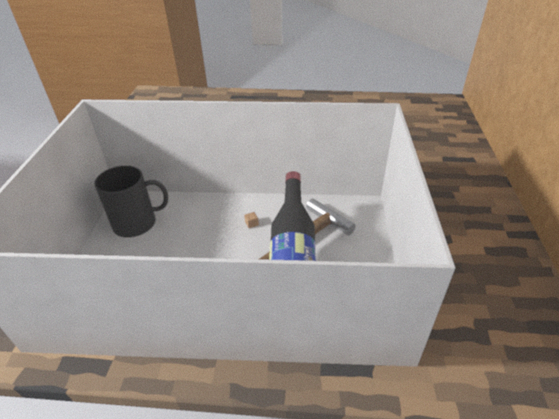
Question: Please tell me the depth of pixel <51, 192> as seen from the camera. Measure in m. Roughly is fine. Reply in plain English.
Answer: Pixel <51, 192> appears at a camera distance of 0.70m.

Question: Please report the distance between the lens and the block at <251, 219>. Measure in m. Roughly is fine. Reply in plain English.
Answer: Along the camera's viewing axis, the block at <251, 219> is 0.82m out.

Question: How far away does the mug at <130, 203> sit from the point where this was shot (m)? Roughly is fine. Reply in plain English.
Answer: From the viewpoint of this photo, the mug at <130, 203> is 0.77m away.

